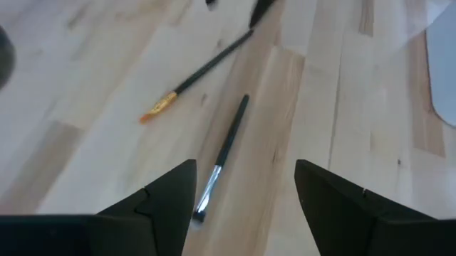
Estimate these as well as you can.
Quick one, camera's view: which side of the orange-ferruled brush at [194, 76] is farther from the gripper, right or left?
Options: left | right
left
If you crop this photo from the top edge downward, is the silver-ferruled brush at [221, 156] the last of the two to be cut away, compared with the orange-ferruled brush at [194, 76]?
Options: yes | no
yes
